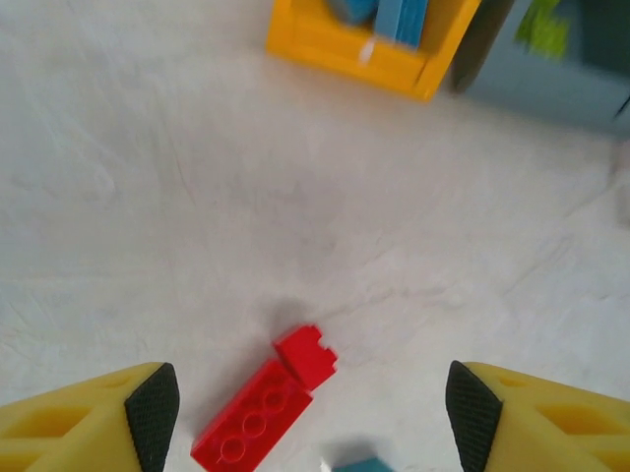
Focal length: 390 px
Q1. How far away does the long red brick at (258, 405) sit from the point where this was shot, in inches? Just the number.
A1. 8.3

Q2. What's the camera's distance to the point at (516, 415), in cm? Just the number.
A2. 6.4

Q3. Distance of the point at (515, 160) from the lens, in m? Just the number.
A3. 0.315

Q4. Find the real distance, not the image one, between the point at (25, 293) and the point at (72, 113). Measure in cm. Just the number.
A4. 11.2

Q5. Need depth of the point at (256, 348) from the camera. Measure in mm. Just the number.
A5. 237

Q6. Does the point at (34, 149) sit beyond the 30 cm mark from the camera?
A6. Nope.

